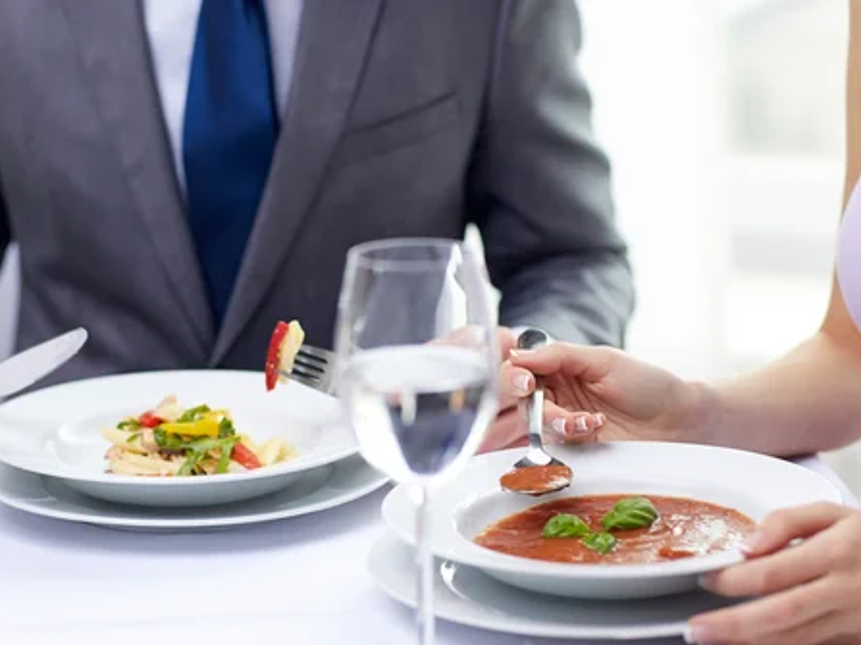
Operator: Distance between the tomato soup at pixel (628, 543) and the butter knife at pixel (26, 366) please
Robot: 0.42 metres.
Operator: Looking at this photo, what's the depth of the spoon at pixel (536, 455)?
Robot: 1.26 metres.
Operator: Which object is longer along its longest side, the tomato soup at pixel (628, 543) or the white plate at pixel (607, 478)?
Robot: The white plate.
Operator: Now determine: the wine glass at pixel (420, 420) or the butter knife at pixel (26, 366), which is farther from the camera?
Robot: The butter knife.
